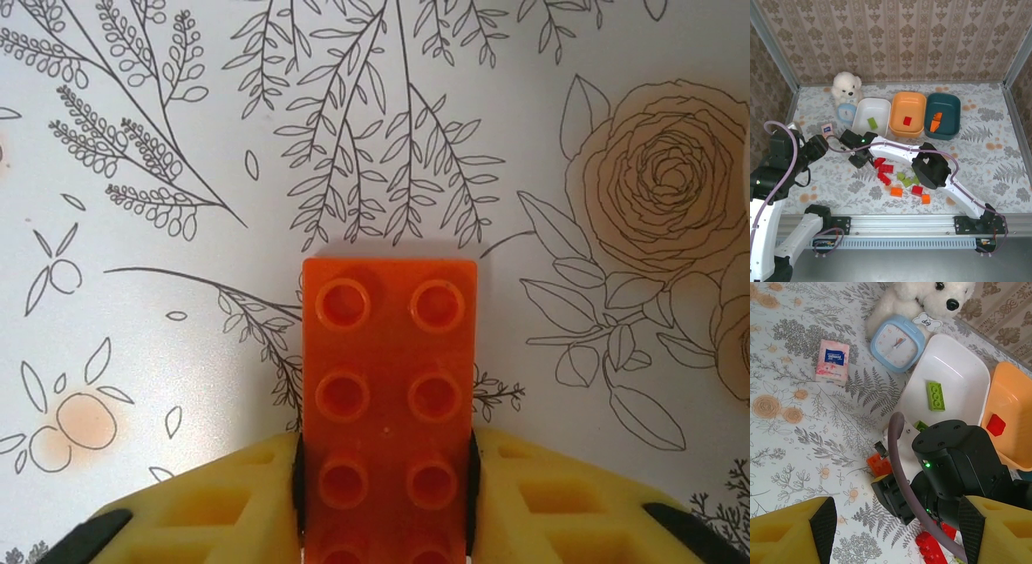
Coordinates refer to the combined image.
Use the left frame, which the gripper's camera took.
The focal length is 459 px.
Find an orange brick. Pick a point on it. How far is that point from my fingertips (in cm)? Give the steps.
Where the fingertips would meet: pixel (384, 456), depth ≈ 9.3 cm
Orange brick: pixel (390, 352), depth ≈ 8.1 cm
Ahead = object depth − fingertip depth = 8.1 − 9.3 = -1.2 cm
Right of the fingertips ≈ 0.1 cm
Down from the fingertips ≈ -2.3 cm
Total distance = √(ahead² + right² + down²) = √((-1.2)² + 0.1² + (-2.3)²) = 2.6 cm
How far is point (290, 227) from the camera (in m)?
0.091
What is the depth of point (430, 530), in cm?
8.4
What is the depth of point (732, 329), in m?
0.093
